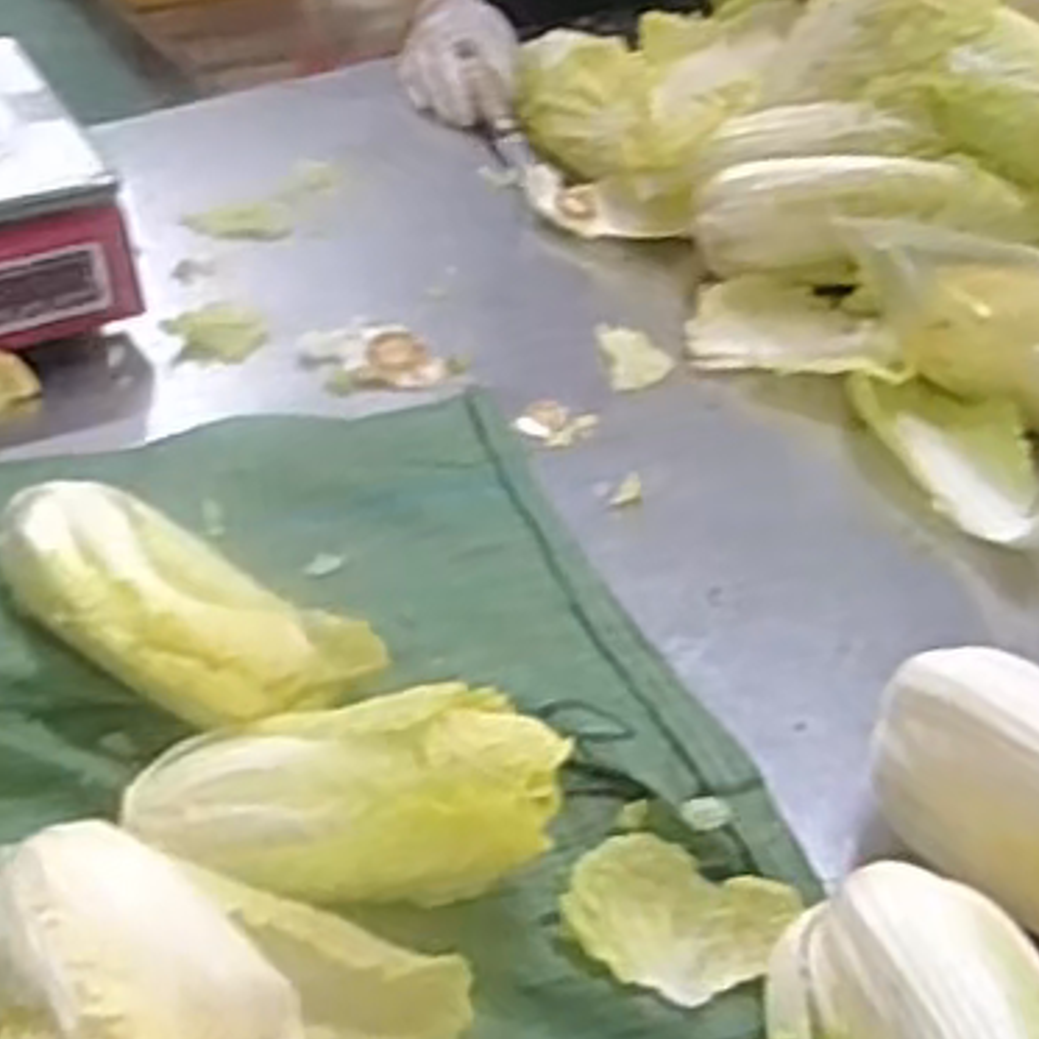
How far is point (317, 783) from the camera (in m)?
0.74
